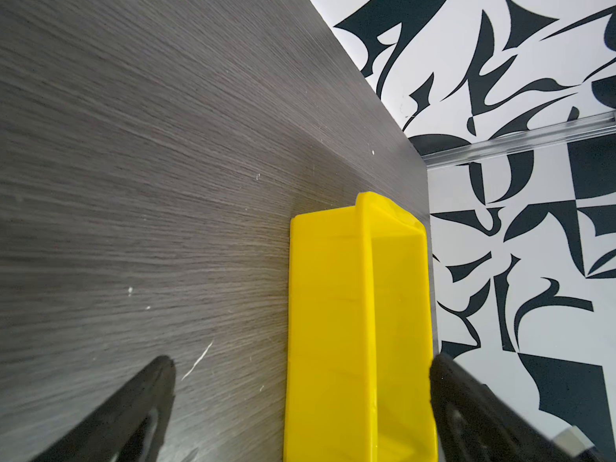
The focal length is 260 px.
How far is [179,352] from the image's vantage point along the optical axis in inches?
5.59

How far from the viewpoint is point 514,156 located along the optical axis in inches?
26.68

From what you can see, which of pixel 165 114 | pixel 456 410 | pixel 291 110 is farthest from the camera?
pixel 291 110

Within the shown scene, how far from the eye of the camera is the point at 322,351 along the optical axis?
0.195 metres

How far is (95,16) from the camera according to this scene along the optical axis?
4.69 inches

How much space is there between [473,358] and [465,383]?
737mm

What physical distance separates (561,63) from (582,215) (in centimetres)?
31.9

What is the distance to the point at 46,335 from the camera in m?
0.098

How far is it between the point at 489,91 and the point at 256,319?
58.9cm

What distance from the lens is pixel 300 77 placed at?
0.887ft

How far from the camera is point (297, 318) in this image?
213mm

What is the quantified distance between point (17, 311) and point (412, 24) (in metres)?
0.487

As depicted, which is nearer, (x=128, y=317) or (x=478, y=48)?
(x=128, y=317)

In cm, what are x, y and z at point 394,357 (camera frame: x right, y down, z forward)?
(9.7, 13.4, 31.0)

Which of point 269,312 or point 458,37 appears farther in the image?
point 458,37

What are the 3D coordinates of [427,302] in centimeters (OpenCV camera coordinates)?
(13.0, 7.4, 30.1)

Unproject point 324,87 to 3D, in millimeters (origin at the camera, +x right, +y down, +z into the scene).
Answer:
(19, -159, 311)

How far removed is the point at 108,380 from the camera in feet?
0.375

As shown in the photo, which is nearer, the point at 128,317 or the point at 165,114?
the point at 128,317

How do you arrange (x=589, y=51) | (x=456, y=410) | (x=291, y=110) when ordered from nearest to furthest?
1. (x=456, y=410)
2. (x=291, y=110)
3. (x=589, y=51)

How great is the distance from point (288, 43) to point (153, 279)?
239mm

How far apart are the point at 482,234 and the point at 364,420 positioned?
675 mm

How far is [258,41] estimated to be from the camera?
0.716ft
